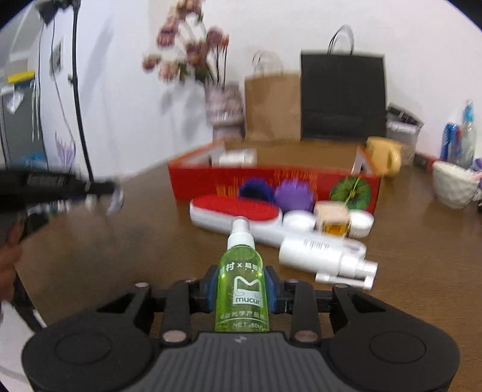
Need the closer of the red lint brush and the green spray bottle at pixel (241, 286) to the camera.
Answer: the green spray bottle
Estimate the real-world distance between the square perfume bottle at pixel (333, 221) and the white pump bottle at pixel (319, 256). (Unit: centimeters)
Answer: 6.2 cm
How far should the jaws open to grab the blue ridged lid at pixel (256, 187)? (Unit: centimeters)
Answer: 2.9 cm
What's the z-distance of the purple ridged lid at pixel (293, 194) from the camera? (Unit: centimeters)
Answer: 27.8 cm
Between the white pump bottle at pixel (319, 256) and the blue ridged lid at pixel (256, 187), which is nearer the lens?
Answer: the white pump bottle
